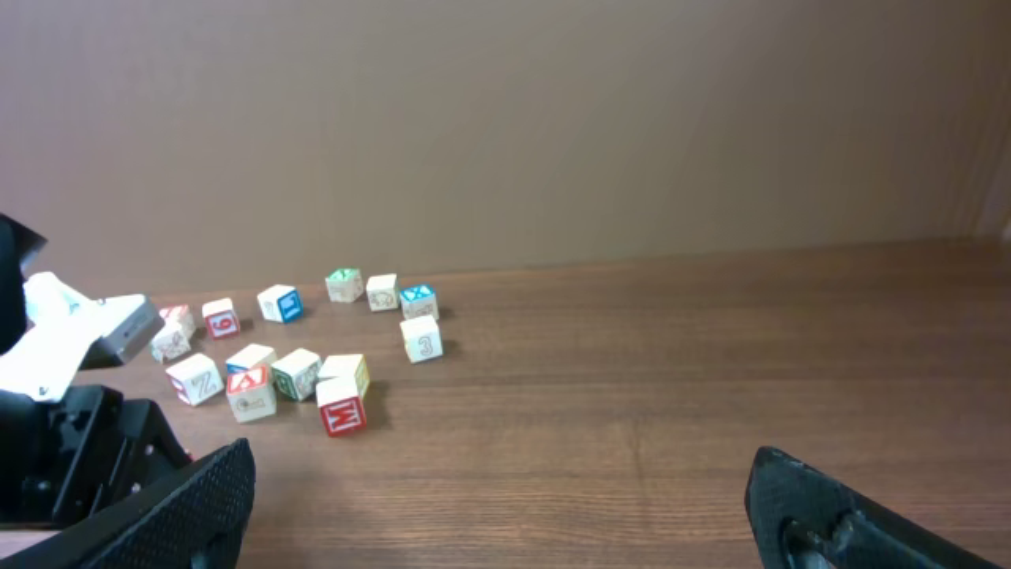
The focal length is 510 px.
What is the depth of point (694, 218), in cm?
60.3
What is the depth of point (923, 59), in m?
0.52
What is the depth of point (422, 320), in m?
0.47
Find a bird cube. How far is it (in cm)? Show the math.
Pixel: (250, 394)
Endpoints: (243, 369), (257, 418)
Apparent span = sqrt((257 - 243)^2 + (418 - 369)^2) = 51 px
Physical span: about 4.1 cm
Distance from the camera = focal length * physical span / apparent span = 510 * 4.1 / 51 = 41.0 cm
